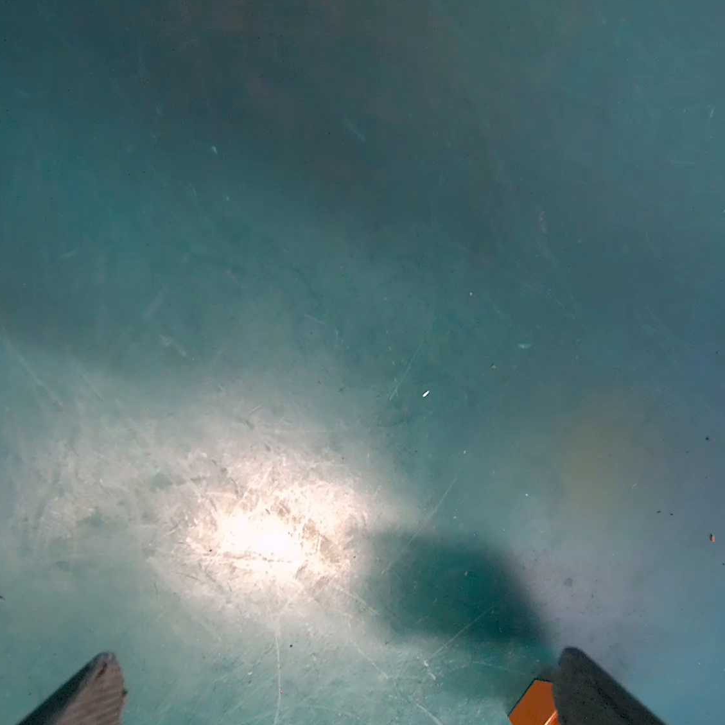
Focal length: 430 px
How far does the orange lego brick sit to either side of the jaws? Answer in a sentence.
For the fingers to line up with the orange lego brick, the hand should shift 4.8 inches right.
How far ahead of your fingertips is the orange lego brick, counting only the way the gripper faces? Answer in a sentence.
The along-axis distance from the fingertips to the orange lego brick works out to 3.6 inches.
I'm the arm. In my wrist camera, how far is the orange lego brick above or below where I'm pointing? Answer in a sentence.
In the gripper frame, the vertical correction needed to align with the orange lego brick is 7.6 inches down.
